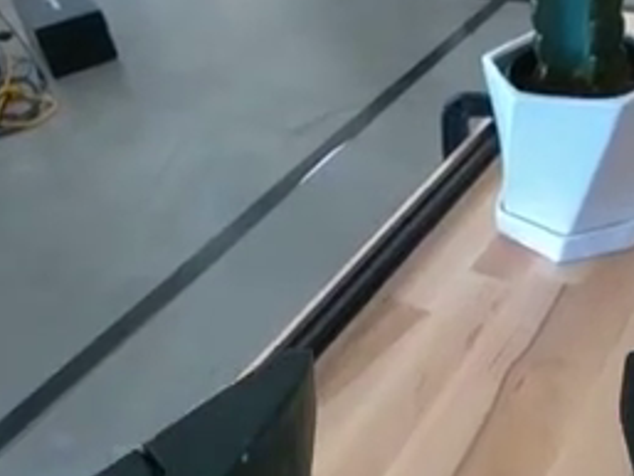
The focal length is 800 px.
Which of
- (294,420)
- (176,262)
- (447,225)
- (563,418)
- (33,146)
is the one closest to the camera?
(294,420)

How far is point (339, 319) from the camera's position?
1.936ft

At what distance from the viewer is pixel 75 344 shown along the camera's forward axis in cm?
194.4

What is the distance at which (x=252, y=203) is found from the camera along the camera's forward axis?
88.15 inches

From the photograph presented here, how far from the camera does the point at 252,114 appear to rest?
2649mm

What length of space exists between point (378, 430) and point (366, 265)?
150 millimetres

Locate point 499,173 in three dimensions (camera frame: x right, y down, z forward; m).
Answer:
(0.165, -0.057, 0.707)

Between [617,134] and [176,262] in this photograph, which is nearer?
[617,134]

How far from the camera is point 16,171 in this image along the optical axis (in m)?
2.662

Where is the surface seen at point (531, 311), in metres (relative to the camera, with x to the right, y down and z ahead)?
(0.155, 0.053, 0.564)

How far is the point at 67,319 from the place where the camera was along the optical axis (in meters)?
2.024

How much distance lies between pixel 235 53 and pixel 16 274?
126.7 cm

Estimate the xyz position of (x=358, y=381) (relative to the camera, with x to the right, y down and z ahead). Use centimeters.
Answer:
(3.0, 9.8, 54.8)

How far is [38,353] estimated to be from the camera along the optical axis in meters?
1.951

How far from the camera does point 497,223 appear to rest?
652 millimetres

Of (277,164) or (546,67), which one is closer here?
(546,67)

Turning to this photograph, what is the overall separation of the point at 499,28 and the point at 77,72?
1.590 metres

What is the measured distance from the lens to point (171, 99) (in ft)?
9.325

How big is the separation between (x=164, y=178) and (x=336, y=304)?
1.924 meters

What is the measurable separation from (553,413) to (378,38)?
2.594m

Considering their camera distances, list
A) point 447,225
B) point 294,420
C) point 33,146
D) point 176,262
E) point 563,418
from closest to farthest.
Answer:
point 294,420 → point 563,418 → point 447,225 → point 176,262 → point 33,146

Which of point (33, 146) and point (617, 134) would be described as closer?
point (617, 134)

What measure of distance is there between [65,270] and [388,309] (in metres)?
1.739
